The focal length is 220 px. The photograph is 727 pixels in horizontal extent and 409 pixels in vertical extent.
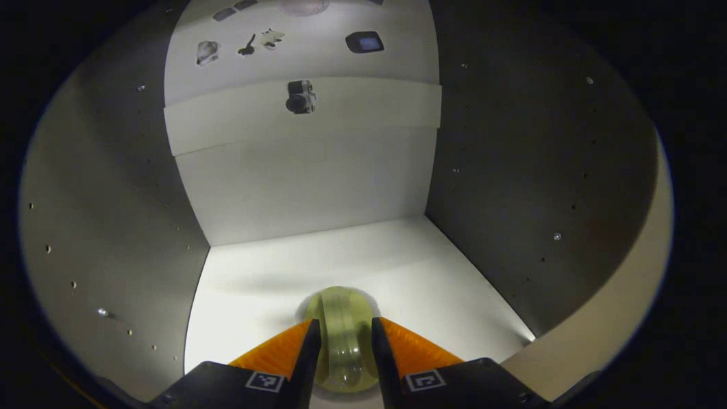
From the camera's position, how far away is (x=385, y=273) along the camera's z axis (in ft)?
0.795

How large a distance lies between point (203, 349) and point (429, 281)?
26.1cm

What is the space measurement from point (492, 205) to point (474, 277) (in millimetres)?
100

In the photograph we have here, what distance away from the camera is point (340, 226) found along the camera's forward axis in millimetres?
325

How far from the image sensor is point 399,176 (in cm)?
31.2

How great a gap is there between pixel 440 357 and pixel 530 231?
6.32 inches

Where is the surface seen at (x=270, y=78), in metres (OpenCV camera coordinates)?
(-0.101, -0.167, 0.195)

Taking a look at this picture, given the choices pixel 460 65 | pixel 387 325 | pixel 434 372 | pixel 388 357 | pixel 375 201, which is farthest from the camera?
pixel 375 201

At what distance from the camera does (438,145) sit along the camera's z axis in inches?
11.61

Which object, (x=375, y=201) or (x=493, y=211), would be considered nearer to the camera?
(x=493, y=211)

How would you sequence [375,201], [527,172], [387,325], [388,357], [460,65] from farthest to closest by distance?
1. [375,201]
2. [460,65]
3. [527,172]
4. [387,325]
5. [388,357]

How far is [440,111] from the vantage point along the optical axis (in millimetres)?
274

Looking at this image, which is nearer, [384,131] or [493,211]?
[493,211]

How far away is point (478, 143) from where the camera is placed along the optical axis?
21.8cm

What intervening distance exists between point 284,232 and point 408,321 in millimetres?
216

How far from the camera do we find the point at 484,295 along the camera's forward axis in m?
0.203

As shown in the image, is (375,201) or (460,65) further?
(375,201)

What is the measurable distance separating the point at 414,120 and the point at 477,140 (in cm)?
9.4

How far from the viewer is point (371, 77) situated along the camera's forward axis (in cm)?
22.9

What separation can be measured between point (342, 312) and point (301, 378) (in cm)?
7.6

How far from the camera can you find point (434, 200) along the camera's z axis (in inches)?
12.98

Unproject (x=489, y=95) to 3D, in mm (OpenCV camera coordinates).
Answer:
(137, -133, 178)

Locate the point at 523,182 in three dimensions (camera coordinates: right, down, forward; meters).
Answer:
(0.153, -0.026, 0.168)
